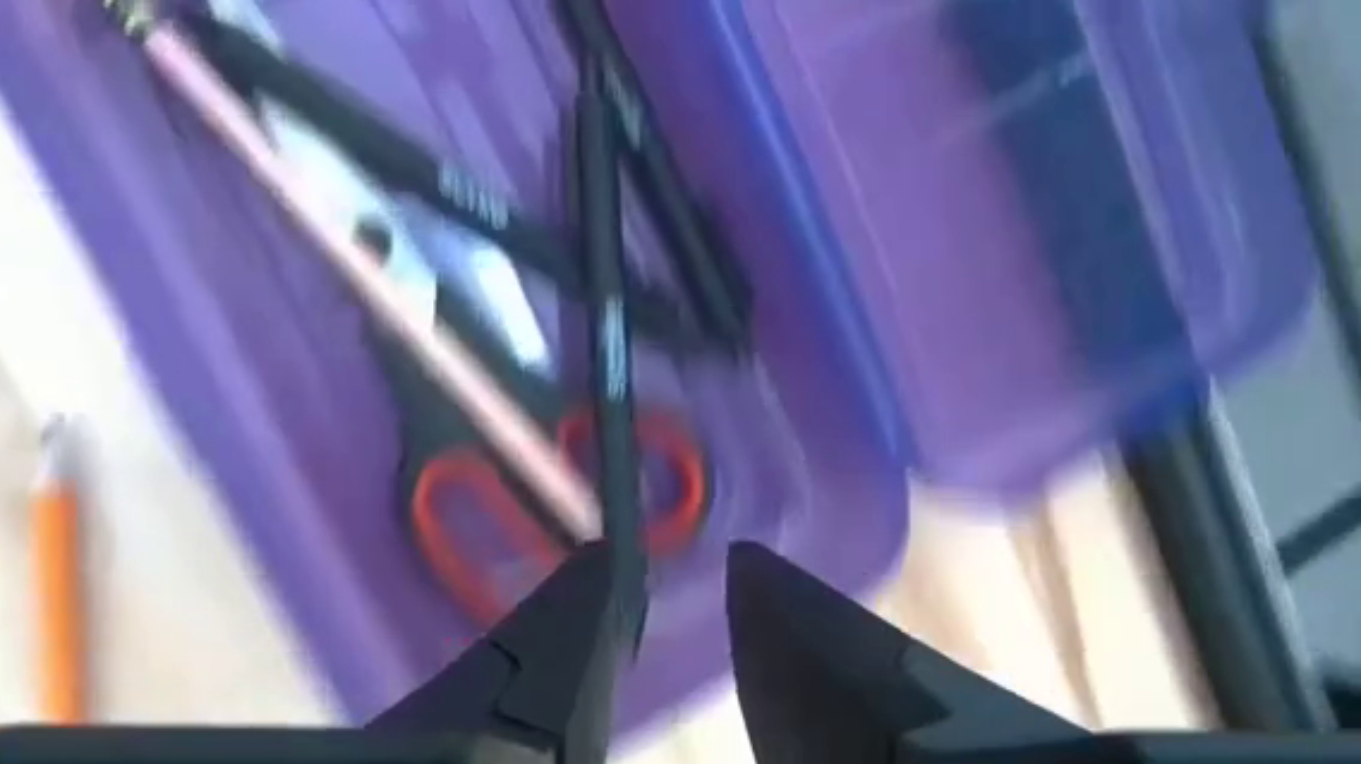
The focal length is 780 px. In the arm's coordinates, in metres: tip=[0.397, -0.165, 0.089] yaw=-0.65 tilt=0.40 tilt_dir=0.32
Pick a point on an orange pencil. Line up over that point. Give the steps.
Orange pencil: pixel (53, 504)
Where the gripper would land: (564, 502)
Offset right in the picture ≈ -0.114 m
Offset up in the picture ≈ 0.001 m
Picture right, in the arm's axes = (cos(yaw), sin(yaw)) = (cos(-0.65), sin(-0.65)) = (0.796, -0.605)
Picture up, in the arm's axes = (-sin(yaw), cos(yaw)) = (0.605, 0.796)
Move = offset right * picture right + offset up * picture up = -0.114 * (0.796, -0.605) + 0.001 * (0.605, 0.796) = (-0.090, 0.070) m
New position = tip + move = (0.397, -0.165) + (-0.090, 0.070) = (0.307, -0.095) m
Distance to move = sqrt((-0.090)^2 + 0.070^2) = 0.114 m
Lined up before moving (within 0.02 m)? 0.114 >= 0.02, so no
